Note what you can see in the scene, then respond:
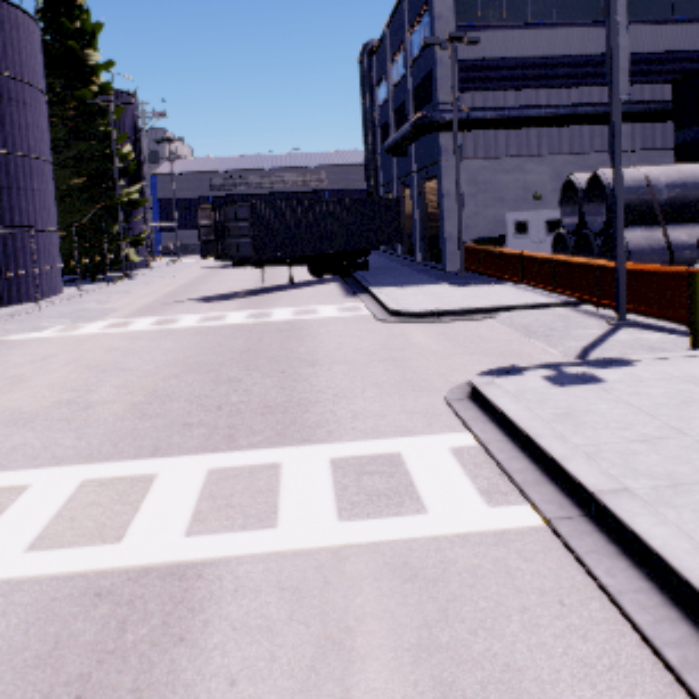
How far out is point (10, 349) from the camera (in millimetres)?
18713

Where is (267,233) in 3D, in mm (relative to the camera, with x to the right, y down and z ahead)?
(-3283, -4854, 29235)

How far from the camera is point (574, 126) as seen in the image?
106 ft

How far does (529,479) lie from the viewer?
7.45 meters

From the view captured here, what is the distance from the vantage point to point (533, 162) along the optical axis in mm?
32591

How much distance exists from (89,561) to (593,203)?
20.0 m

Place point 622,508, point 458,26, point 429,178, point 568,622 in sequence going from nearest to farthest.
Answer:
point 568,622
point 622,508
point 458,26
point 429,178

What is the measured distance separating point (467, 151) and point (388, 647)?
29.9 metres

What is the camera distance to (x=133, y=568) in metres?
6.32

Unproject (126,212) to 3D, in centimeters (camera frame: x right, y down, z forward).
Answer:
(-1506, -952, 4907)

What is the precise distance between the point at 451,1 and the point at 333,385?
25.0 meters

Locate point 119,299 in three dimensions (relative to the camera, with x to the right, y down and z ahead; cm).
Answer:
(-958, -228, 3068)

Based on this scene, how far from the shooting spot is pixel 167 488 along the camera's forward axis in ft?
26.6

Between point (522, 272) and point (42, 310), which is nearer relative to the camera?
point (522, 272)

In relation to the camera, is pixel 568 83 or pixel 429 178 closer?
pixel 568 83

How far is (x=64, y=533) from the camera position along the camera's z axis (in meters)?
7.11

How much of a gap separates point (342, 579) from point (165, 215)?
75893mm

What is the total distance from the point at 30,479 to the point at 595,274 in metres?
14.1

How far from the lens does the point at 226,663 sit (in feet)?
16.1

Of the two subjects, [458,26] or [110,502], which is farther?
[458,26]

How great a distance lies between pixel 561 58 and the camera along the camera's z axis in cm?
3183

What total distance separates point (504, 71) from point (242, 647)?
3143cm

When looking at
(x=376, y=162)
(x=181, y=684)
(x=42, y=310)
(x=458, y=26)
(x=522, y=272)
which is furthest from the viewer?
(x=376, y=162)
